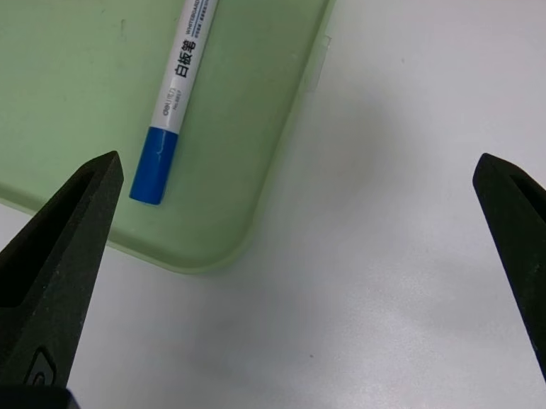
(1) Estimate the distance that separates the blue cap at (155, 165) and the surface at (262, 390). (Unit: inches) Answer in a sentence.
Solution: It comes to 5.0 in.
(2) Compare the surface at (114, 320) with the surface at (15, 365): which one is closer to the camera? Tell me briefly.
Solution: The surface at (15, 365), I think.
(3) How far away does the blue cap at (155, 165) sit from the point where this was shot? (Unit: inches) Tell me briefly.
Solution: Depth: 9.1 in.
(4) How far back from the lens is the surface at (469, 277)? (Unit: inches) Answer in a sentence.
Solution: It's about 9.0 in away.
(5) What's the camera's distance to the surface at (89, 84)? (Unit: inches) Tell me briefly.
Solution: Somewhere near 9.8 in.
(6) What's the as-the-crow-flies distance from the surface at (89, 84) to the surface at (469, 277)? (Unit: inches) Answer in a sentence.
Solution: It's about 8.8 in.
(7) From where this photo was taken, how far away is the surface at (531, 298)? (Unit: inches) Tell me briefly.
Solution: Approximately 3.7 in.
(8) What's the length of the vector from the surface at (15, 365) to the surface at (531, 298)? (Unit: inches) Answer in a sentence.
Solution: It comes to 3.7 in.
